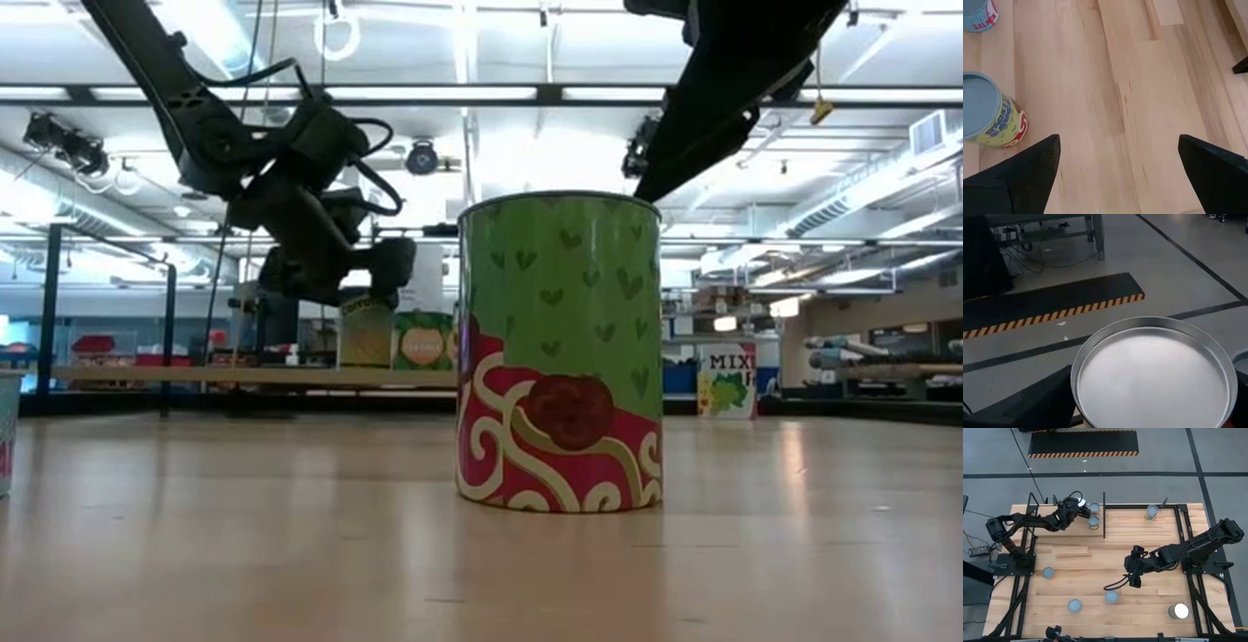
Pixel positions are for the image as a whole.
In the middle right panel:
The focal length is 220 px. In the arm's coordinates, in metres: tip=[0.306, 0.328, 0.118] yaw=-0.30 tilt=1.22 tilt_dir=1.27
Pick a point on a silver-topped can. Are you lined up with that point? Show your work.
Silver-topped can: pixel (1153, 379)
Spot straight below the gripper: (1153, 379)
Gap right in the picture ≈ -0.001 m
Gap up in the picture ≈ -0.009 m
Picture right, in the arm's axes = (cos(yaw), sin(yaw)) = (cos(-0.30), sin(-0.30)) = (0.955, -0.296)
Picture up, in the arm's axes = (-sin(yaw), cos(yaw)) = (0.296, 0.955)
Move = gap right · picture right + gap up · picture up = -0.001 · (0.955, -0.296) + (-0.009) · (0.296, 0.955) = (-0.004, -0.008) m
Goal = tip + move = (0.306, 0.328) + (-0.004, -0.008) = (0.302, 0.320) m
Length of the move = √((-0.004)² + (-0.008)²) = 0.009 m
Lined up (within 0.02 m)? 0.009 < 0.02, so yes
